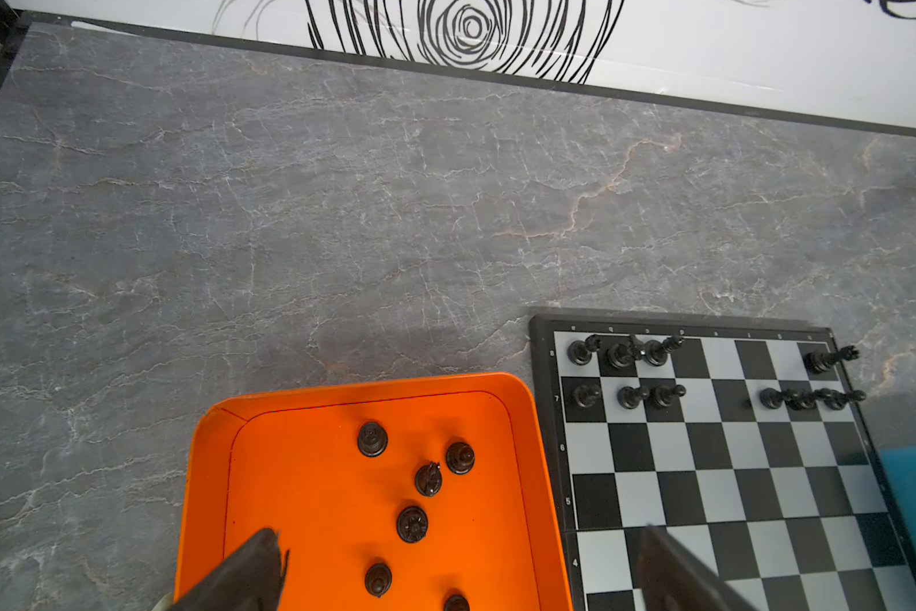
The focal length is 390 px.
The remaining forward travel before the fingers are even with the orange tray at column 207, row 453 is 10 centimeters.
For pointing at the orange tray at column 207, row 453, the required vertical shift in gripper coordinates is down.
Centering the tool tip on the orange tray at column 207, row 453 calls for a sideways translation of 13 centimeters to the left.
